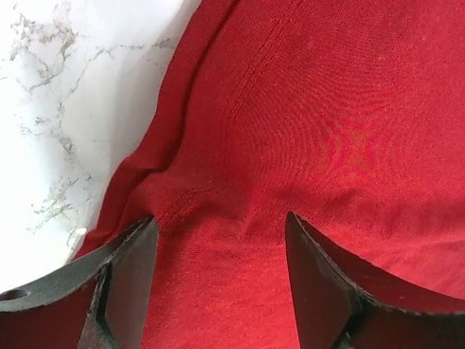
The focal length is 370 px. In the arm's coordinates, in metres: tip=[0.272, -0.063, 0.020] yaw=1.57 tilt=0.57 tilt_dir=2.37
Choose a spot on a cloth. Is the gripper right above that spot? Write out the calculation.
Cloth: at (340, 91)
Spot straight below the gripper: (216, 223)
Error right in the image ≈ 0.056 m
Error up in the image ≈ 0.047 m
Image right, in the arm's axes = (cos(yaw), sin(yaw)) = (cos(1.57), sin(1.57)) = (0.001, 1.000)
Image up, in the arm's axes = (-sin(yaw), cos(yaw)) = (-1.000, 0.001)
Move = error right * image right + error up * image up = 0.056 * (0.001, 1.000) + 0.047 * (-1.000, 0.001) = (-0.047, 0.056) m
New position = tip + move = (0.272, -0.063) + (-0.047, 0.056) = (0.225, -0.007) m
Distance to move = sqrt((-0.047)^2 + 0.056^2) = 0.073 m
Lined up (within 0.02 m)? 0.073 >= 0.02, so no
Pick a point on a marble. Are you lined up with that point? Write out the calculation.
Marble: at (44, 46)
Spot straight below the gripper: (216, 223)
Error right in the image ≈ -0.050 m
Error up in the image ≈ 0.070 m
Image right, in the arm's axes = (cos(yaw), sin(yaw)) = (cos(1.57), sin(1.57)) = (0.001, 1.000)
Image up, in the arm's axes = (-sin(yaw), cos(yaw)) = (-1.000, 0.001)
Move = error right * image right + error up * image up = -0.050 * (0.001, 1.000) + 0.070 * (-1.000, 0.001) = (-0.070, -0.050) m
New position = tip + move = (0.272, -0.063) + (-0.070, -0.050) = (0.202, -0.113) m
Distance to move = sqrt((-0.070)^2 + (-0.050)^2) = 0.086 m
Lined up (within 0.02 m)? 0.086 >= 0.02, so no
